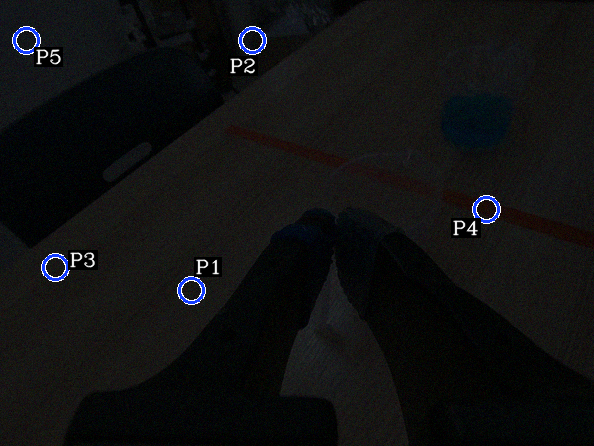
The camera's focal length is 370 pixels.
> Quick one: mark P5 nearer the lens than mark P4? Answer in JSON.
{"answer": false}
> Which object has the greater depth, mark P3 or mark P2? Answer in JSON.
{"answer": "mark P2"}
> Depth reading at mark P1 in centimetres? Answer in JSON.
{"answer_cm": 37}
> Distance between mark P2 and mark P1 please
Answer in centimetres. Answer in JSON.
{"answer_cm": 224}
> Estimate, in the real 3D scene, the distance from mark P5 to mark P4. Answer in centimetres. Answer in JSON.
{"answer_cm": 176}
